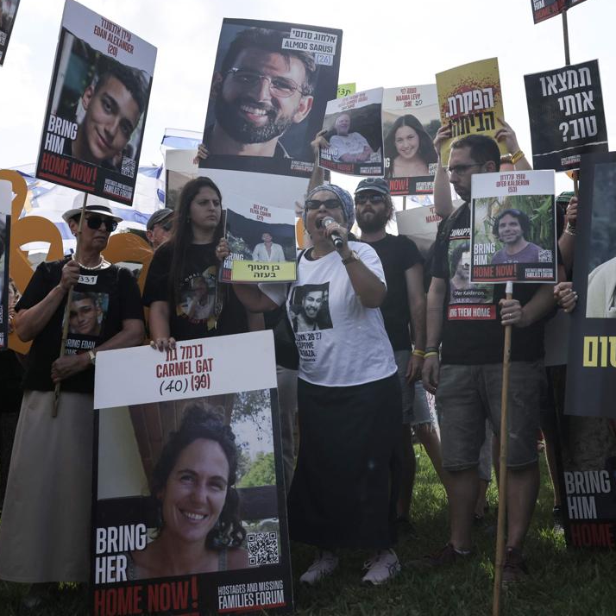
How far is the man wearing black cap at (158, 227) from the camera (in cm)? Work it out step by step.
Opposite edges: (165, 208), (154, 252)
Actual size ≈ 32.5 cm
Apparent size = √((165 - 154)² + (252 - 208)²) = 45 px
Focal length ≈ 770 px
Depth = focal length · actual size / apparent size = 770 · 32.5 / 45 = 556.1 cm
